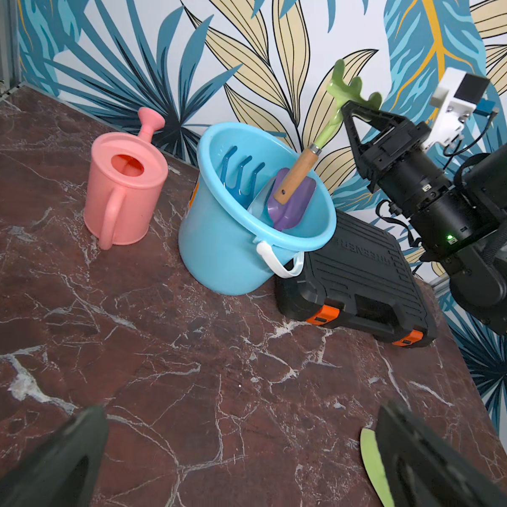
### What is the forward (approach-axis) distance from the jaw tips to the purple scoop at (293, 201) in centimetres? A rough figure will do. Format: JSON
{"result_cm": 38}

### What is the forward (approach-axis) distance from the jaw tips to the blue bucket at (222, 255) in centimetres? A rough figure will do. Format: JSON
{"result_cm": 28}

### Find the left/right offset of the purple scoop at (293, 201) relative to the tips of the gripper. Answer in centimetres. A rough figure will do. Format: JSON Use signs: + is left.
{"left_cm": -8}

### Is the blue bucket at (222, 255) leftward or rightward of the gripper? Format: JSON
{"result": "left"}

